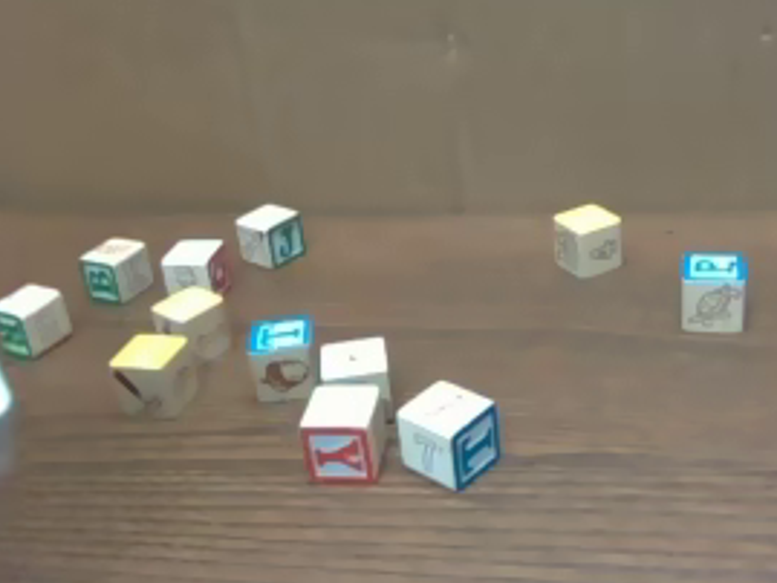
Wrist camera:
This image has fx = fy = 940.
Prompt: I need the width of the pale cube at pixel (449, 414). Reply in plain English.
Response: The span of the pale cube at pixel (449, 414) from edge to edge is 45 mm.

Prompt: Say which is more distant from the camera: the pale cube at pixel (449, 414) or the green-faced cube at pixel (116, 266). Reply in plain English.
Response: Between the green-faced cube at pixel (116, 266) and the pale cube at pixel (449, 414), the one that lies farther from the camera is the green-faced cube.

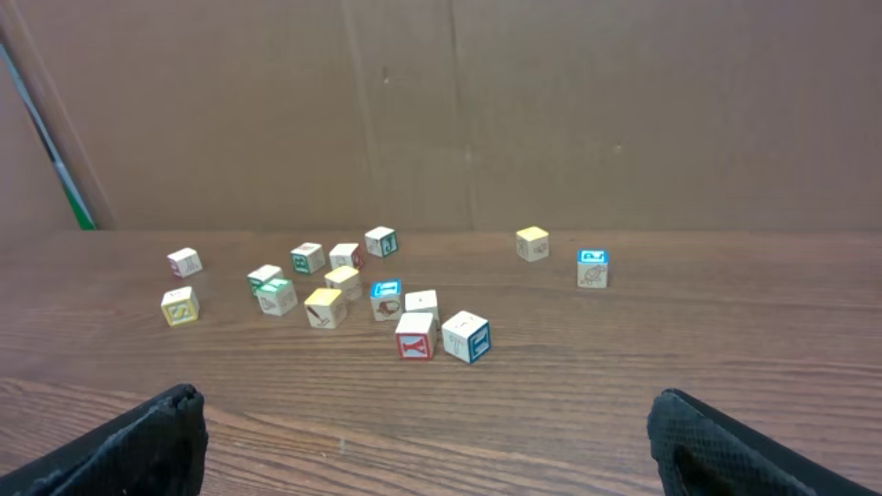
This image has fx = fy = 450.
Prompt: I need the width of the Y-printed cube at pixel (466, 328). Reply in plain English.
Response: The span of the Y-printed cube at pixel (466, 328) from edge to edge is 47 mm.

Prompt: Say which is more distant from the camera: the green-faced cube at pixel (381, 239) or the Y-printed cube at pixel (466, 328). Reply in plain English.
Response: Between the Y-printed cube at pixel (466, 328) and the green-faced cube at pixel (381, 239), the one that lies farther from the camera is the green-faced cube.

